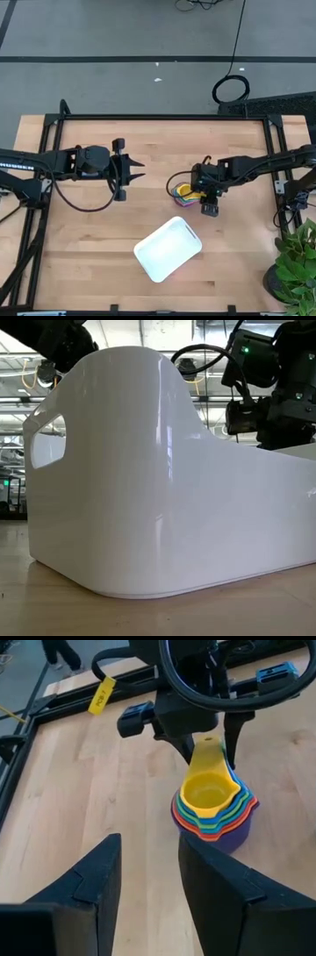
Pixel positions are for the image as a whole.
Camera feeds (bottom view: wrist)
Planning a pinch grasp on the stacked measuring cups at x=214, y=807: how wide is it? Approximately 2.9 in.
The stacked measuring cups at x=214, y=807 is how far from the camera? Roughly 10.9 in from the viewpoint.
